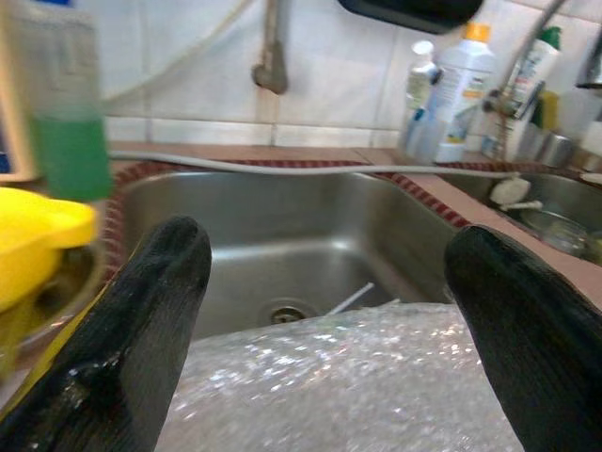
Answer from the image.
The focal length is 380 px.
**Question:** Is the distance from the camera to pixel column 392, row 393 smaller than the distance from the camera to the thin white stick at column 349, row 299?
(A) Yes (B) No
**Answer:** A

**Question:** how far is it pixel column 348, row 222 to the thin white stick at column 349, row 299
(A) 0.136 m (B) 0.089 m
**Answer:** A

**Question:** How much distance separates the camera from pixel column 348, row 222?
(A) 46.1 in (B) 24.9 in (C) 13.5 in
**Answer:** B

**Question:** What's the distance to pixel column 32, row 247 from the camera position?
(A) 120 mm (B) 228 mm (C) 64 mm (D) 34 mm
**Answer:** B

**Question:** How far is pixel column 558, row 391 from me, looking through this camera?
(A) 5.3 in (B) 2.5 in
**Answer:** B

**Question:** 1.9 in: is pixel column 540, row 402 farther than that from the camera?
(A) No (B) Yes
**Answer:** B

